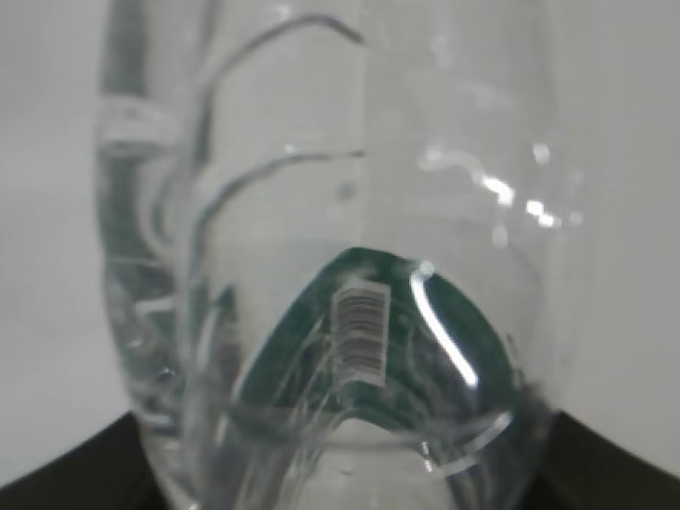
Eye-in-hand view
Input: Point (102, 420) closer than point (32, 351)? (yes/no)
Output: no
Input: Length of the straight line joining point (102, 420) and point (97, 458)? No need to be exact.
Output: 0.27 meters
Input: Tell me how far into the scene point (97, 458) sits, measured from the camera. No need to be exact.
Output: 0.07 meters
